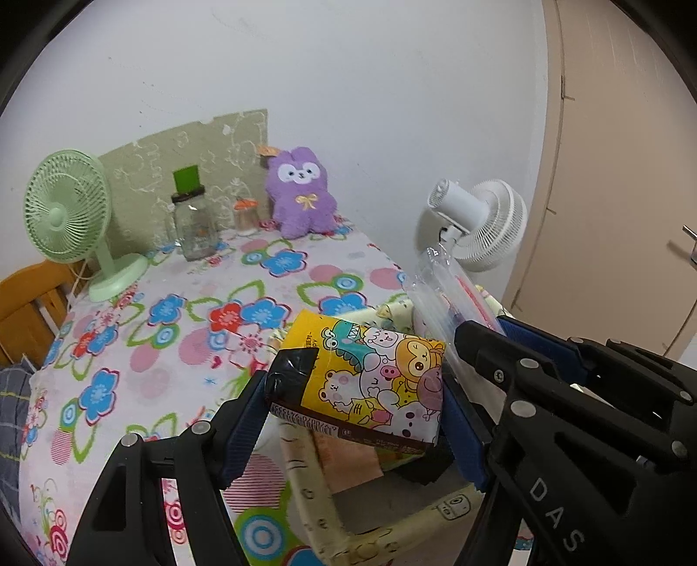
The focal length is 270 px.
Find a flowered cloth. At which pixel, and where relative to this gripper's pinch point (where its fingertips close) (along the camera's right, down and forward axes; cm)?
[174,330], offset (-25.0, 0.2, 18.8)

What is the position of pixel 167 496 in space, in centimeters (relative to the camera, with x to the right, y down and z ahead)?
(-16.6, 17.4, 15.0)

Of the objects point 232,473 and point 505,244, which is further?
point 505,244

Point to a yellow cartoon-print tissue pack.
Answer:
(370,383)

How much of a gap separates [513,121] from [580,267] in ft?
2.02

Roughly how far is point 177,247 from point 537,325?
4.619ft

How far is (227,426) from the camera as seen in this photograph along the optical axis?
0.243 ft

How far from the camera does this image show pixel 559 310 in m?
0.90

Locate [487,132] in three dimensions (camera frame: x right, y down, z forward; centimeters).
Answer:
(46.4, -58.8, 69.1)

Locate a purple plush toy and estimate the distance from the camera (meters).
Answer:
(301, 196), 0.503 meters

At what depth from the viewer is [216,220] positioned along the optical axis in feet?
1.88

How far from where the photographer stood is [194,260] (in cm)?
47.1

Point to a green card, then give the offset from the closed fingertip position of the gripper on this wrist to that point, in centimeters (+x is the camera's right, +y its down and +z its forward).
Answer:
(187, 179), offset (-30.2, -26.6, 25.8)

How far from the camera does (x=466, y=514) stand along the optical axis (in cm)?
8.6

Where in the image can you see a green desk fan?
(65, 209)

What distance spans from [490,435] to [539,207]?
120.1 cm

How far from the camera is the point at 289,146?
0.54m

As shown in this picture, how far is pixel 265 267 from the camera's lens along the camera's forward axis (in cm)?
44.3

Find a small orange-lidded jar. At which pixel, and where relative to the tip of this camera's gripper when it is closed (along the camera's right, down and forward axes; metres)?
(245, 213), offset (-0.223, -0.227, 0.386)

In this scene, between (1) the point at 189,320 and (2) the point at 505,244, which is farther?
(2) the point at 505,244

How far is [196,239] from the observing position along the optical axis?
0.45m

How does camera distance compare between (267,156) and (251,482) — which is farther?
(267,156)

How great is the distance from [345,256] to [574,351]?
1.370 ft
